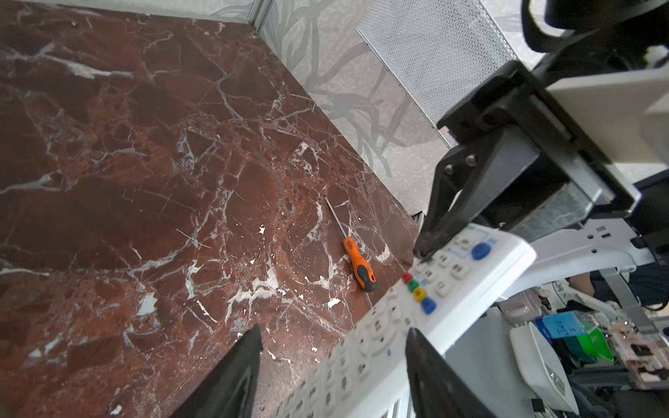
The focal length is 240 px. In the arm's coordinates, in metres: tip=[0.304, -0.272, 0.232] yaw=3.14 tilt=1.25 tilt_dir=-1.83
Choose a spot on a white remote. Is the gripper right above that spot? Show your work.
White remote: pixel (442, 295)
Spot straight below the gripper: (196, 389)
Offset right in the image ≈ 0.039 m
Offset up in the image ≈ 0.017 m
Image right, in the arm's axes = (cos(yaw), sin(yaw)) = (cos(3.14), sin(3.14)) = (-1.000, 0.002)
Image up, in the arm's axes = (-sin(yaw), cos(yaw)) = (-0.002, -1.000)
Move = offset right · image right + offset up · image up = 0.039 · (-1.000, 0.002) + 0.017 · (-0.002, -1.000) = (-0.039, -0.017) m
Target = tip + move = (0.304, -0.272) + (-0.039, -0.017) = (0.265, -0.289) m
Distance to move = √((-0.039)² + (-0.017)²) = 0.043 m
Lined up (within 0.02 m)? 0.043 ≥ 0.02, so no
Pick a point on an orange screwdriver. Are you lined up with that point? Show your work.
Orange screwdriver: pixel (363, 272)
Spot straight below the gripper: (196, 389)
Offset right in the image ≈ 0.222 m
Offset up in the image ≈ 0.166 m
Image right, in the arm's axes = (cos(yaw), sin(yaw)) = (cos(3.14), sin(3.14)) = (-1.000, 0.002)
Image up, in the arm's axes = (-sin(yaw), cos(yaw)) = (-0.002, -1.000)
Move = offset right · image right + offset up · image up = 0.222 · (-1.000, 0.002) + 0.166 · (-0.002, -1.000) = (-0.222, -0.166) m
Target = tip + move = (0.304, -0.272) + (-0.222, -0.166) = (0.082, -0.438) m
Distance to move = √((-0.222)² + (-0.166)²) = 0.277 m
Lined up (within 0.02 m)? 0.277 ≥ 0.02, so no
